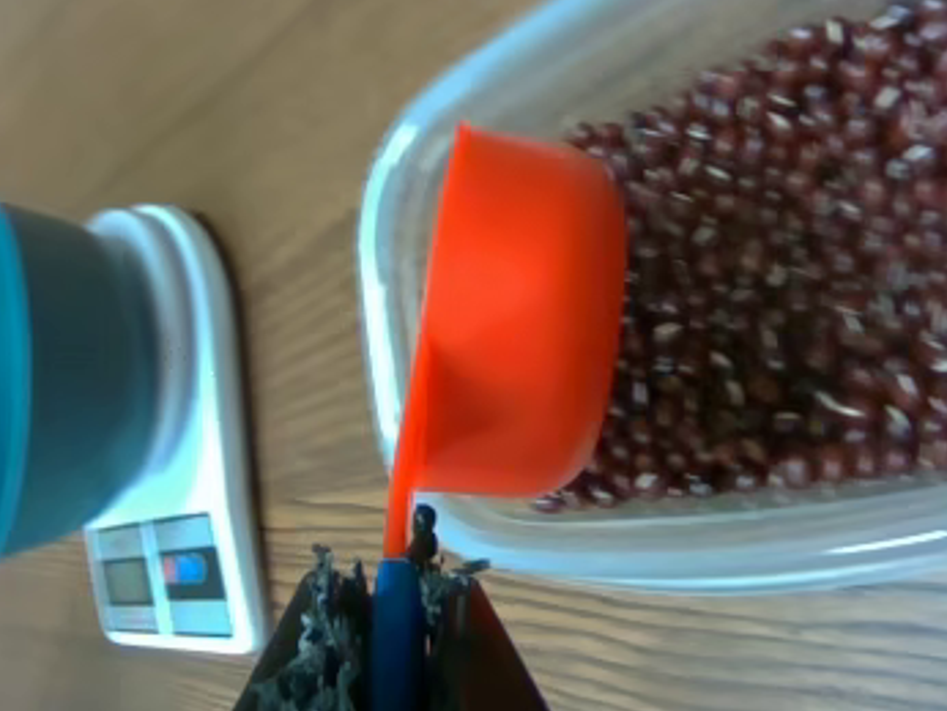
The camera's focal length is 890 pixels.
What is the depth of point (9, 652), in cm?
65.2
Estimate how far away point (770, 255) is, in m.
0.189
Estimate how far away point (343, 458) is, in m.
0.357
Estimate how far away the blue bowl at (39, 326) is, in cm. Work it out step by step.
Physical size ≈ 13.9 cm
Opposite edges: (41, 214), (41, 542)
Size in the image = 542 - 214 = 328 px
Depth = focal length × physical size / size in the image = 890 × 13.9 / 328 = 37.7 cm
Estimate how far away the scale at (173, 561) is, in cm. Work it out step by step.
Physical size ≈ 21.3 cm
Opposite edges: (138, 206), (182, 649)
Size in the image = √((182 - 138)² + (649 - 206)²) = 445 px
Depth = focal length × physical size / size in the image = 890 × 21.3 / 445 = 42.6 cm
